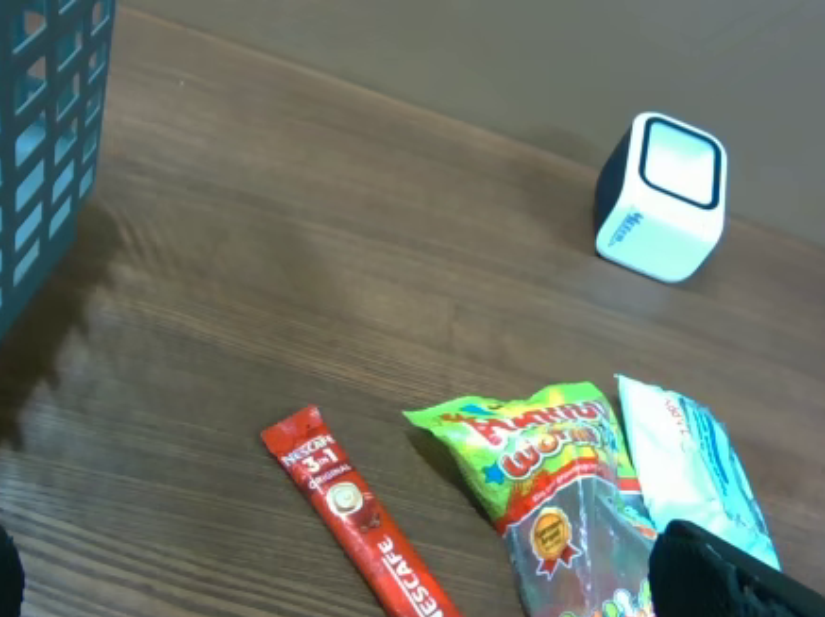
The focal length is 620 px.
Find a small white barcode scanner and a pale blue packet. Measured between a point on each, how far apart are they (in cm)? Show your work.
Small white barcode scanner: at (663, 180), depth: about 49.6 cm
Pale blue packet: at (697, 489), depth: about 33.5 cm
Gap in the image plane: about 22.3 cm
Depth gap = 49.6 - 33.5 = 16.1 cm
Straight-line distance = sqrt(gap in the image plane^2 + depth gap^2) = sqrt(22.3^2 + 16.1^2) = 27.5 cm
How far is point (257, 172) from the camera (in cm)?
47.1
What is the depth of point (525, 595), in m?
0.29
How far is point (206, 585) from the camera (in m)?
0.26
